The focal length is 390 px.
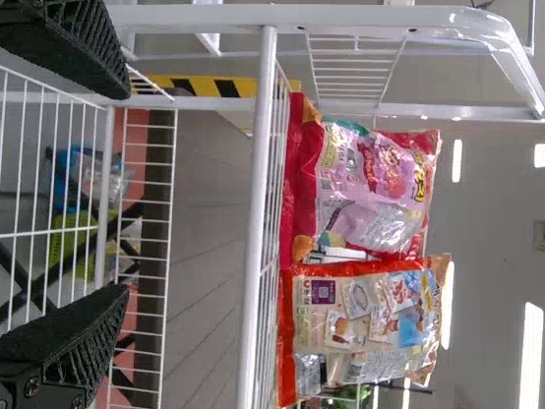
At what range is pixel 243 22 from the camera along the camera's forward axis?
257mm

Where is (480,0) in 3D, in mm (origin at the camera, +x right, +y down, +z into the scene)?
(791, -776, 1409)

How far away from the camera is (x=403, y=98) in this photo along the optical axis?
1488 millimetres

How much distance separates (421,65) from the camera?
1.461m

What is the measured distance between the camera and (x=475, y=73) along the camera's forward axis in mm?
1425

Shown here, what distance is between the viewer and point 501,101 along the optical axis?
1415 mm

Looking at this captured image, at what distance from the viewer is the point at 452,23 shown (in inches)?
9.01

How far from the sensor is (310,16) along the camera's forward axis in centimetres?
24.6

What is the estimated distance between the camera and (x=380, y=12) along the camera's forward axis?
23.8 centimetres

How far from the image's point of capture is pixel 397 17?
23.6cm
